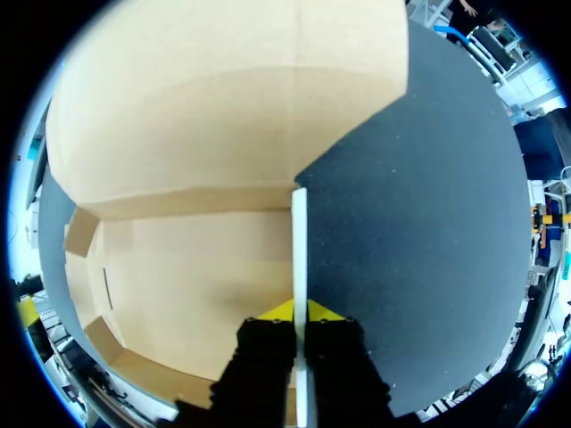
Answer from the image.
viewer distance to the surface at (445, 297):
4.6 in
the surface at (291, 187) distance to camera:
4.5 in
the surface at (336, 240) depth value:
4.4 in
